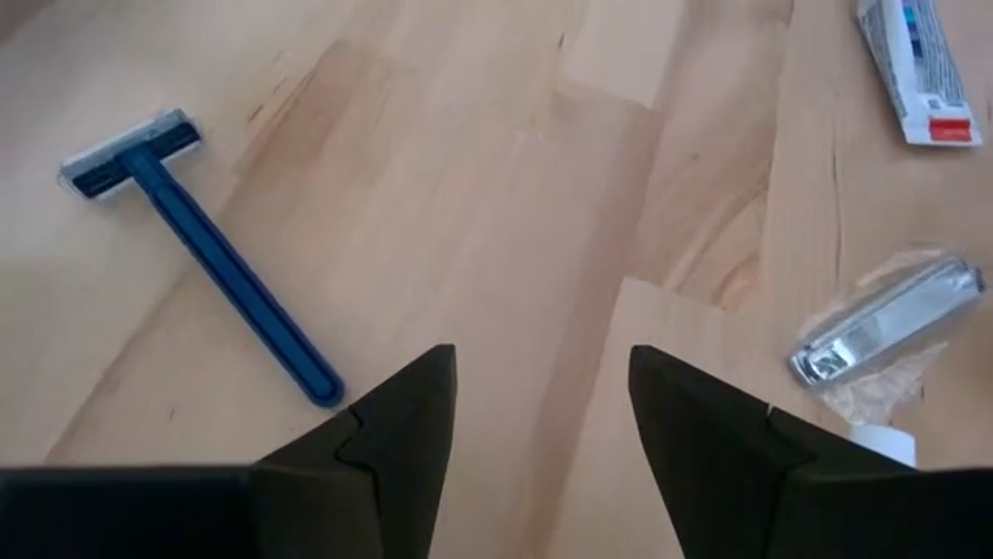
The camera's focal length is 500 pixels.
Before approaching the blue handle, the arm must first move 11 centimetres left and 2 centimetres up.
To be in line with the white toothpaste tube, the fingertips should slide 16 centimetres right.
The gripper's remaining advance to be level with the blue handle is 5 centimetres.
